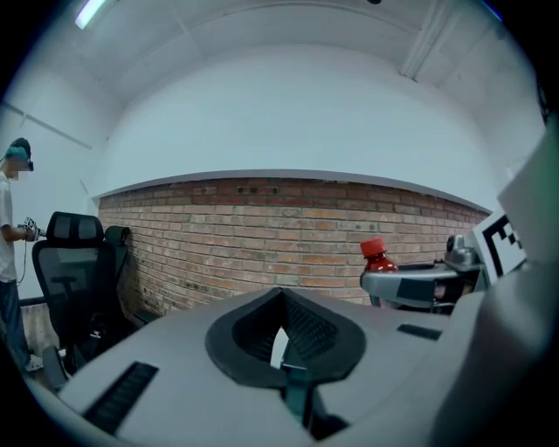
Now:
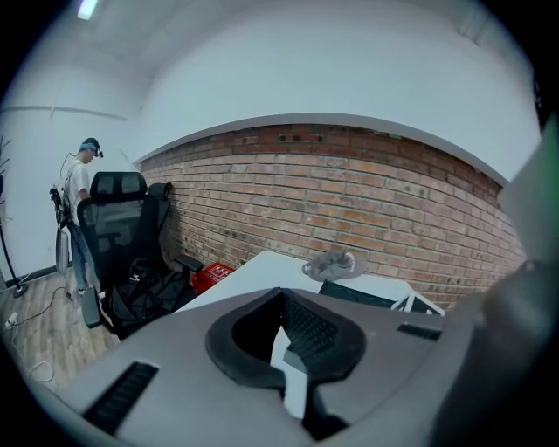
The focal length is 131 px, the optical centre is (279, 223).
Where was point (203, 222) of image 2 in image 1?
[162, 273]
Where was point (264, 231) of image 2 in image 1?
[226, 283]
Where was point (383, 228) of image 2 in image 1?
[341, 266]
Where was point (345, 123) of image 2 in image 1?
[296, 176]
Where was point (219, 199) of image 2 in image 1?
[179, 249]
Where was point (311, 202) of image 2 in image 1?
[270, 251]
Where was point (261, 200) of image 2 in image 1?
[222, 251]
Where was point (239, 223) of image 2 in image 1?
[201, 275]
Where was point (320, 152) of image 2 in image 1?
[275, 203]
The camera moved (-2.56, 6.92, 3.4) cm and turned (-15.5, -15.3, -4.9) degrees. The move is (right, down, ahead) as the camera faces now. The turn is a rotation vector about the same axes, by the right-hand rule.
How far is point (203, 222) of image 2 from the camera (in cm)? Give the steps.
Same point in image 1: (162, 273)
Lens distortion: too large to triangulate
Depth by eye ≈ 94.3 cm
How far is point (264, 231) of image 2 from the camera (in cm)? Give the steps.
Same point in image 1: (226, 283)
Lens distortion: small
With the camera's turn undone = (226, 283) rotated by (15.5, 15.3, 4.9) degrees = (263, 239)
Shift in y = 239 - 231 = 8 px, too small to triangulate
Depth by eye ≈ 75.4 cm
